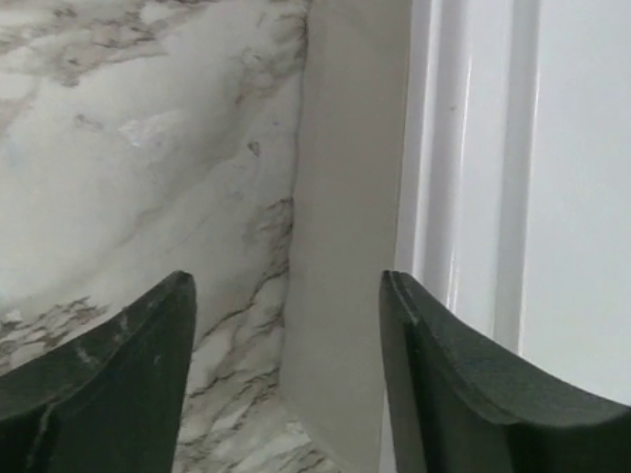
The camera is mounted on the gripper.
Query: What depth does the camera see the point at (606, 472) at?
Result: 4.7 centimetres
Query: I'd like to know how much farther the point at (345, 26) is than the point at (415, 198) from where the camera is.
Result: 11.6 centimetres
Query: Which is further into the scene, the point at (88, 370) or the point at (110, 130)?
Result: The point at (110, 130)
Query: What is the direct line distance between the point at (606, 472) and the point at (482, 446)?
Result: 2.1 centimetres
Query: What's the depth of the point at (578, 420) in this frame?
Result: 6.6 centimetres
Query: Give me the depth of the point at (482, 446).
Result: 6.6 centimetres
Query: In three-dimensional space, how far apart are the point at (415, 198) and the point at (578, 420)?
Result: 10.7 centimetres
